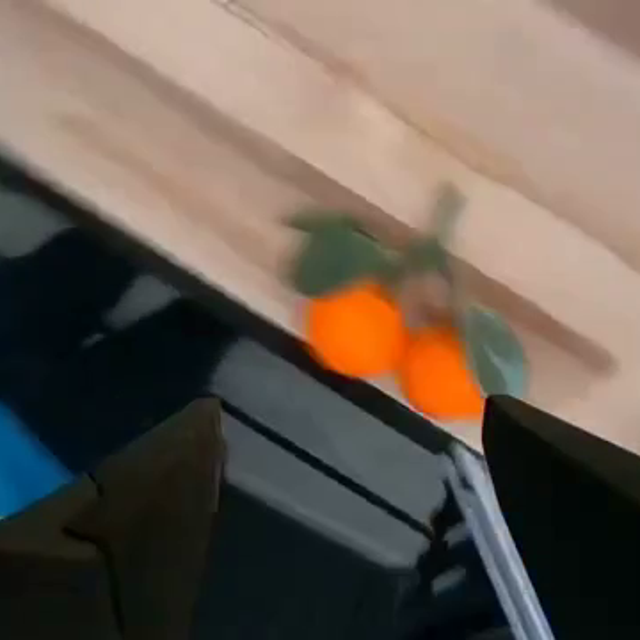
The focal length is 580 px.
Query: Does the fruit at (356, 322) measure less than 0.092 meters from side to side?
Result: yes
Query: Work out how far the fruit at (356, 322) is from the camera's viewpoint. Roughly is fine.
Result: roughly 0.24 meters
